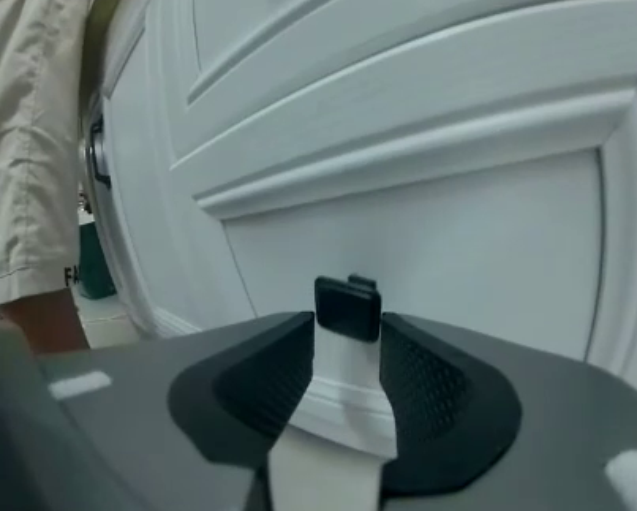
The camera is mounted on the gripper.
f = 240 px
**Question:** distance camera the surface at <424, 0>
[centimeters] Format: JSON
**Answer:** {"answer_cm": 4.6}

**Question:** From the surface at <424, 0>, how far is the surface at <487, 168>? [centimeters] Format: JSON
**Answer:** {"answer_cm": 6.2}

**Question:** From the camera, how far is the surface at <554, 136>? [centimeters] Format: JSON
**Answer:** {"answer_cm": 4.5}

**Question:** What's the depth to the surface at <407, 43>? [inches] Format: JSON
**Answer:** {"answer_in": 2.2}

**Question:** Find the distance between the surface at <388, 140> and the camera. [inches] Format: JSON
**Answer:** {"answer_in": 2.9}

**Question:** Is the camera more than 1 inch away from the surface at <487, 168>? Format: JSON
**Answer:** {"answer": true}

